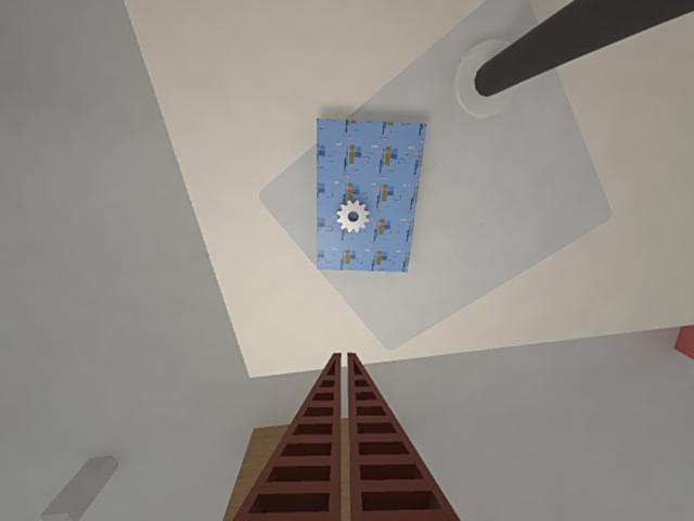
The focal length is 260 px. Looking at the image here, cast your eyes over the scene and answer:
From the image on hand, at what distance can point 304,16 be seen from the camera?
0.34 meters

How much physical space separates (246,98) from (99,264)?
1.29 meters

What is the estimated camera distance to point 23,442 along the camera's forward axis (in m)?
1.54

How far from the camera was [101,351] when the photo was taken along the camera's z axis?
133.4 centimetres

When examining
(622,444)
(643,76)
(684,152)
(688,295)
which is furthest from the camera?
(622,444)

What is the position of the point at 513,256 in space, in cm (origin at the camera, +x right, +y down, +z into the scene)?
(29.0, -0.7, 45.4)

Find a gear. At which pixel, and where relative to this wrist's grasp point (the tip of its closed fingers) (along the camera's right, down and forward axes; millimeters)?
(349, 208), offset (5, -118, 262)

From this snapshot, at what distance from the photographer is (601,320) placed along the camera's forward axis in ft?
1.65

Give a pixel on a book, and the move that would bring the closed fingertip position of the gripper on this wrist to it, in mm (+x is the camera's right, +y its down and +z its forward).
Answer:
(375, 182), offset (43, -156, 266)

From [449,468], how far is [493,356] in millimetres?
892

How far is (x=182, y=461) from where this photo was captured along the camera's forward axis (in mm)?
1624

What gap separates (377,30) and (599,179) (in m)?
0.40

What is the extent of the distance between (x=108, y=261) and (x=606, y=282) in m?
1.69

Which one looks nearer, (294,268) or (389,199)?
(389,199)

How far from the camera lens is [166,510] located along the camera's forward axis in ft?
5.86

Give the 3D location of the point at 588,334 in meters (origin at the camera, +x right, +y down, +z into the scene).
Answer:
(0.475, 0.146, 0.513)

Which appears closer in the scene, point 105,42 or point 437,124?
point 437,124

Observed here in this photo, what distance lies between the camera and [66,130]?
0.99 meters

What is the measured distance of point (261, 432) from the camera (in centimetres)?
150.0
